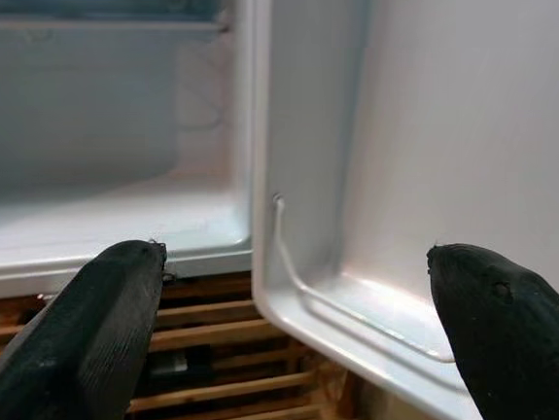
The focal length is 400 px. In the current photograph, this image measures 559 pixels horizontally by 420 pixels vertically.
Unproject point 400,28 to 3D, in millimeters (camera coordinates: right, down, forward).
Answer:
(60, -90, 197)

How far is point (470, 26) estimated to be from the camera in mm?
178

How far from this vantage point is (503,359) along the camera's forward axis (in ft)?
0.234

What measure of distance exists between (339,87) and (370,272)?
4.52 inches

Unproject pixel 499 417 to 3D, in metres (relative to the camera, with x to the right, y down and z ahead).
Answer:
(0.042, 0.039, 0.074)

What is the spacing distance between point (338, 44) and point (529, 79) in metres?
0.095

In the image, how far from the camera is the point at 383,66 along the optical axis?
20.7 cm

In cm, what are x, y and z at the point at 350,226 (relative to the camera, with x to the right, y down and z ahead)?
(4.5, 1.0, 24.9)

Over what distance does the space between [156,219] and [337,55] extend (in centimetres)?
29.0

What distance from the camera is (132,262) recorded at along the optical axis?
0.079 m

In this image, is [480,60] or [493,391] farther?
[480,60]

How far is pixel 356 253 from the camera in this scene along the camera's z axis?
0.828 ft

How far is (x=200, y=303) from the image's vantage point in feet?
1.274

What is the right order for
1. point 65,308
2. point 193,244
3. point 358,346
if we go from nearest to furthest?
1. point 65,308
2. point 358,346
3. point 193,244

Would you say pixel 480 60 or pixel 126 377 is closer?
pixel 126 377

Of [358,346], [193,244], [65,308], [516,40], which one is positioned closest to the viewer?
[65,308]

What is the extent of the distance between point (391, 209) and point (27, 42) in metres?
0.440

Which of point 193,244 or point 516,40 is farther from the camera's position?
point 193,244

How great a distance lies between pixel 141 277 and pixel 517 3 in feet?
0.597

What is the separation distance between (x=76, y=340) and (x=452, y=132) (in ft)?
0.620

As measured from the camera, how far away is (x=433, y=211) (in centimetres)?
21.3

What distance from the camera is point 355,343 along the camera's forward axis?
0.223m

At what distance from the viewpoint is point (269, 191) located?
227mm
